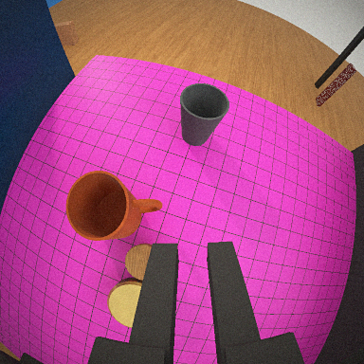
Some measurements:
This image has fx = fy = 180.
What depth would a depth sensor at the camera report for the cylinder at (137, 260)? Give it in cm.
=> 23.6 cm
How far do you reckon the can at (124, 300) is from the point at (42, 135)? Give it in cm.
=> 37.7 cm
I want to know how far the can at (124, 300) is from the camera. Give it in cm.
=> 21.5 cm
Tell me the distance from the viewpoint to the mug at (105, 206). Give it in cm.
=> 28.2 cm
